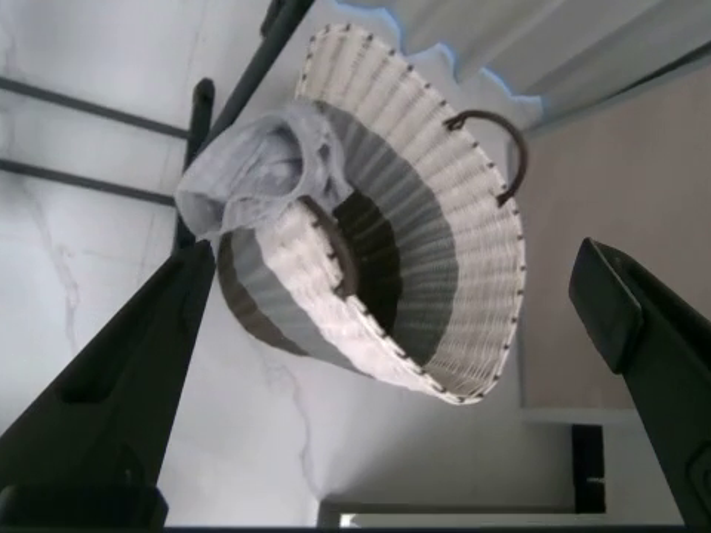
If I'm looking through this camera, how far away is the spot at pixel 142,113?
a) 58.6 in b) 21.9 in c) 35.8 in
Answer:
c
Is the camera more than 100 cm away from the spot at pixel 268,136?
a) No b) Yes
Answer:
a
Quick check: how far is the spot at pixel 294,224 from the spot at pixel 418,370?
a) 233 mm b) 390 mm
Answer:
a
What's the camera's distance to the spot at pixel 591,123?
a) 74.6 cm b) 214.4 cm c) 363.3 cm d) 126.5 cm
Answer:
d
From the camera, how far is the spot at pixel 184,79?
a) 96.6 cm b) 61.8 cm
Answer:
a
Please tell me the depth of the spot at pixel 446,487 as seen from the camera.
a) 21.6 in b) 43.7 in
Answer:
b
